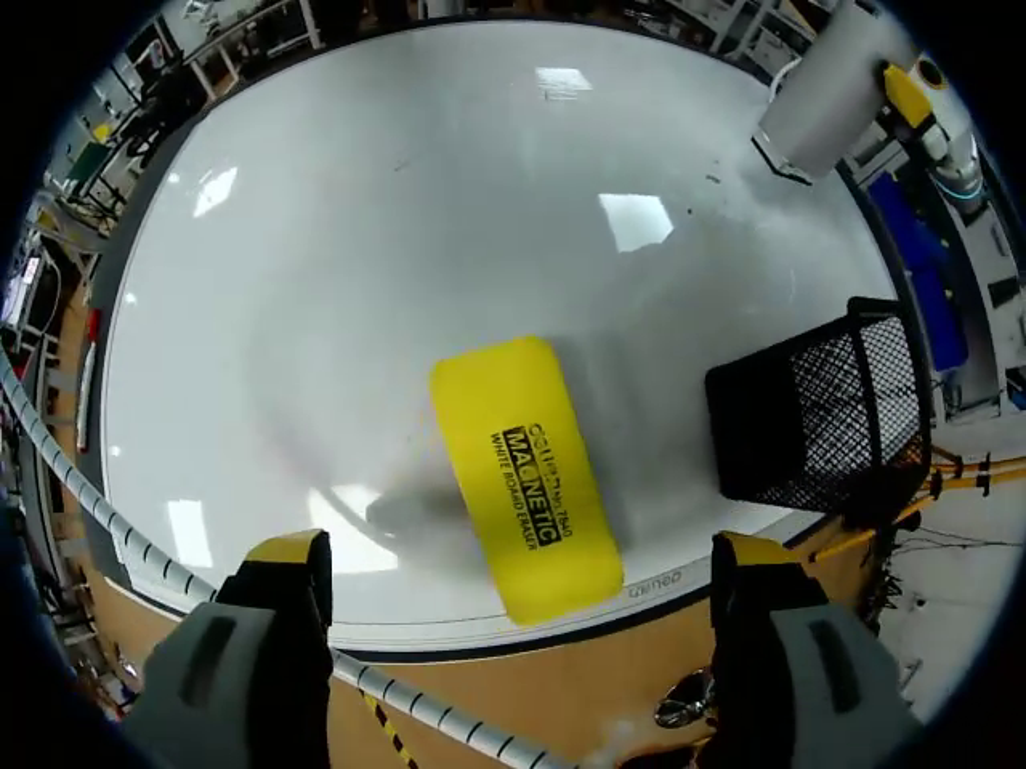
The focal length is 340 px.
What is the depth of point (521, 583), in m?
0.114
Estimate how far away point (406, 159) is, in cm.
17.0
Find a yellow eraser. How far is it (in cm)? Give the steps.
Position in the image: (518, 455)
Edges: (466, 499), (586, 461)
Apparent span = sqrt((586 - 466)^2 + (499 - 461)^2) = 126 px
Actual span: about 4.7 cm
Depth = focal length * actual span / apparent span = 340 * 4.7 / 126 = 12.7 cm
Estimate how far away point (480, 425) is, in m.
0.123
